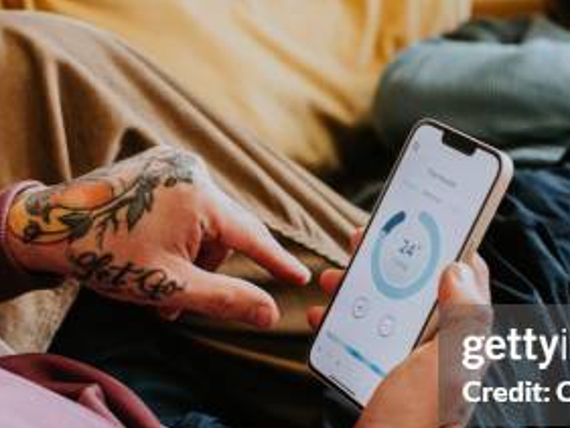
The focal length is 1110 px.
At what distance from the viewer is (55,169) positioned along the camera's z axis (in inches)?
36.6

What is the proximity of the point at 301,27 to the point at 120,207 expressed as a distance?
691 millimetres

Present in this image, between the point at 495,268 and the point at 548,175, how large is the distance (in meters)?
0.17

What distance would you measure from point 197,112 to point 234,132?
0.13 feet

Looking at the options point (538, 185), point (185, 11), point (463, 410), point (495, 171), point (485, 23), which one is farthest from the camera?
point (485, 23)

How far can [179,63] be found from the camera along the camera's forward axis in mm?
1227

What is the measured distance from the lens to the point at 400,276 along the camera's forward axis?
33.8 inches

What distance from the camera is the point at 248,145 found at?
1.02 m

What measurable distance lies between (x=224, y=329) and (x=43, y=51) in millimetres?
281

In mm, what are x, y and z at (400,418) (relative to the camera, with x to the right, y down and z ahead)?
(69, 122, 654)

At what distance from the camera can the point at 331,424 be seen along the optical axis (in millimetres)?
859

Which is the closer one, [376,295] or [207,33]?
[376,295]

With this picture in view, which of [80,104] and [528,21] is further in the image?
[528,21]

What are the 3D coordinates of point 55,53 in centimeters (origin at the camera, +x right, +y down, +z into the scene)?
(-19, -13, 93)

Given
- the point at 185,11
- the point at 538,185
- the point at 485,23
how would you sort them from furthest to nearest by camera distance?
the point at 485,23, the point at 185,11, the point at 538,185

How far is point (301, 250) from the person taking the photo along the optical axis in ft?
3.27

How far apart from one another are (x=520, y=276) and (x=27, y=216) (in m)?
0.41

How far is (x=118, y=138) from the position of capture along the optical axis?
0.93 meters

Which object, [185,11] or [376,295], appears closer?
[376,295]

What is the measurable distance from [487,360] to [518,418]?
0.43 ft

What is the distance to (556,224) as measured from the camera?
1.01 meters

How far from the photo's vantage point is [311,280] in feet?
3.23

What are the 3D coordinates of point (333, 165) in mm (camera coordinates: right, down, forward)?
(62, -61, 1401)
